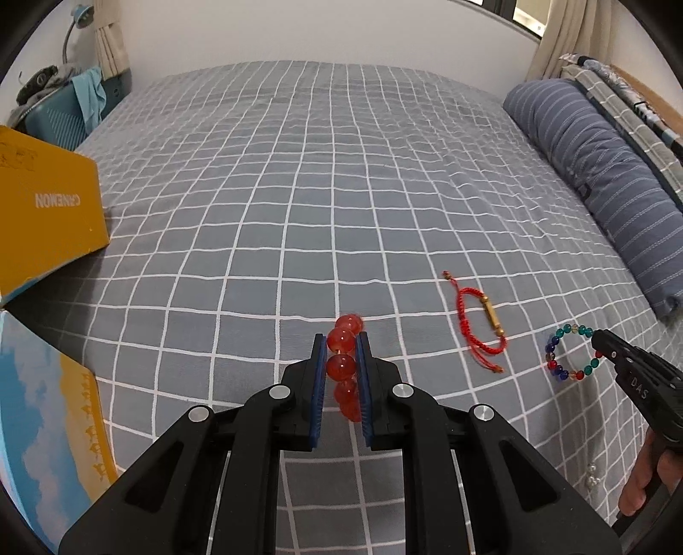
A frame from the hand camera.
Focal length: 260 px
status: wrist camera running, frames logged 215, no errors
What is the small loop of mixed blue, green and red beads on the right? It looks like a beaded bracelet.
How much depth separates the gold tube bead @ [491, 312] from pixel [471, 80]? 0.505 metres.
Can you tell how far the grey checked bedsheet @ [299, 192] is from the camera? 0.316 metres.
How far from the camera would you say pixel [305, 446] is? 0.066 metres.
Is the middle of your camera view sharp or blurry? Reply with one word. Sharp
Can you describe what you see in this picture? My gripper is holding a string of red beads above a grey checked bedsheet, with two other bracelets lying to the right, boxes on the left and a hand holding another black device at the right edge.
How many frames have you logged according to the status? 215 frames
